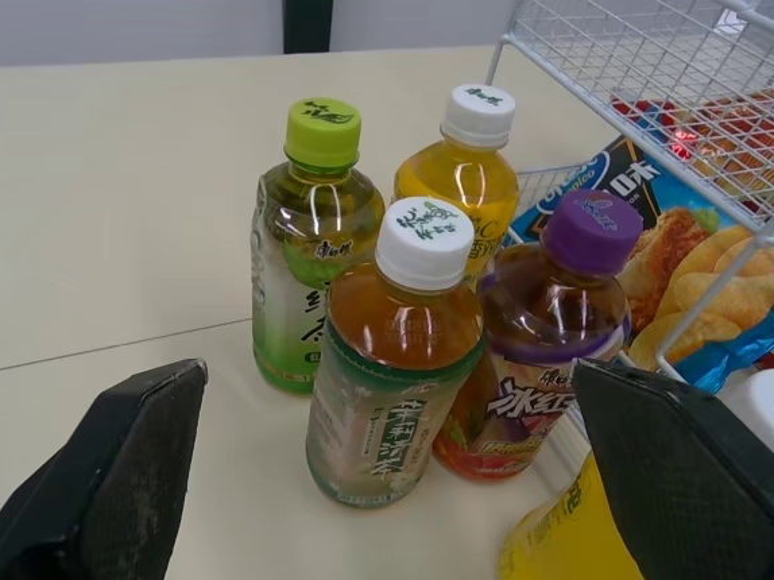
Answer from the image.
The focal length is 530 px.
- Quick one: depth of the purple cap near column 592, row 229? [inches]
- It's roughly 7in from the lens.
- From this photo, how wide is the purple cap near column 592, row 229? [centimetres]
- Around 3cm, I'd say.
